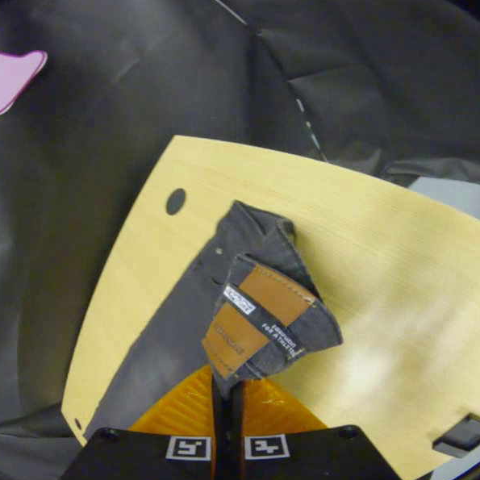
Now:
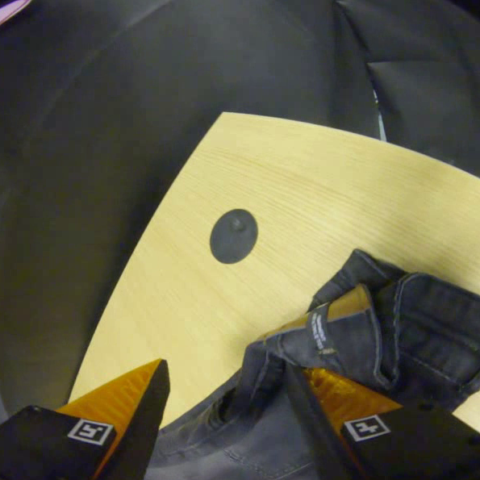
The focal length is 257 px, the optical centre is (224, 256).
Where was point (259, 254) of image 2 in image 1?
[187, 208]
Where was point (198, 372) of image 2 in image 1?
[158, 277]
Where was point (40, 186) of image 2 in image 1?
[71, 182]
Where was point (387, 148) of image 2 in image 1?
[248, 146]
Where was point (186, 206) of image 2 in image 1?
[154, 192]
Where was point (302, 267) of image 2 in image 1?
[204, 209]
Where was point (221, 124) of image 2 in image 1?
[174, 143]
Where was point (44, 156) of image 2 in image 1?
[74, 165]
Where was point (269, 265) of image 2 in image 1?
[197, 215]
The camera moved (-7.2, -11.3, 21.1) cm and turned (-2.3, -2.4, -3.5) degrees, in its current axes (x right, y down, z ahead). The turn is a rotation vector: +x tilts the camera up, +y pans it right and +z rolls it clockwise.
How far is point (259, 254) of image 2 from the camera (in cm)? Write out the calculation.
Same point in image 1: (187, 208)
Lens distortion: too large to triangulate
Depth ~ 22.7 cm
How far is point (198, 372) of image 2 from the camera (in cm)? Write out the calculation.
Same point in image 1: (158, 277)
Lens distortion: too large to triangulate
Depth ~ 23.2 cm
